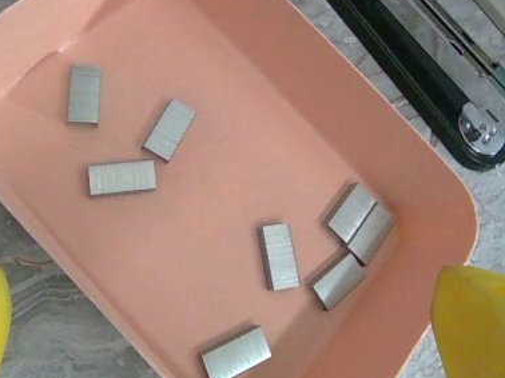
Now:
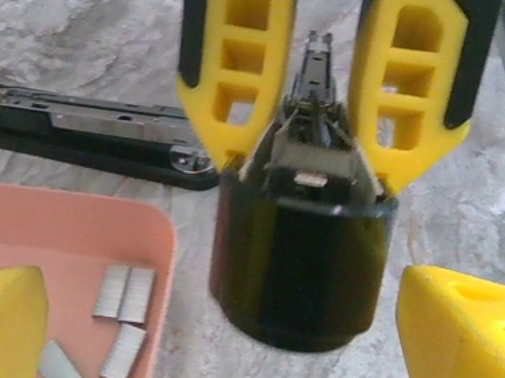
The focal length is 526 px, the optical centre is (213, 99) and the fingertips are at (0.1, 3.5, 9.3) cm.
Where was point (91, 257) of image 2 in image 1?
[342, 160]
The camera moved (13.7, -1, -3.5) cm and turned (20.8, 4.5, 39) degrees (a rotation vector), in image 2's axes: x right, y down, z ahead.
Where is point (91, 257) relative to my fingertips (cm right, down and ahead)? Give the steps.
Same point in image 1: (342, 160)
Lens distortion: small
Without the rotation = (342, 160) rotated by (-20.8, -4.5, -39) degrees = (385, 260)
Shift in x = 385 - 91 = 294 px
Pixels from centre = 385 - 213 = 172 px
Depth = (focal length × move right - pixels from centre × move ahead) / shift = (526 × 13.7 - 172 × (-3.5)) / 294 = (7206.2 - (-602)) / 294 = 7808.2 / 294 = 26.6 cm
Right of the camera = (x - centre x) × depth / focal length = (91 - 213) × 26.6 / 526 = -6.2 cm
Down from the camera = (y - centre y) × depth / focal length = (257 - 99) × 26.6 / 526 = 8.0 cm
From the fingertips = (right, down, depth) - fingertips = (-6.2, 8.0, 26.6) - (0.1, 3.5, 9.3) = (-6.3, 4.5, 17.3) cm
Between the fingers? no
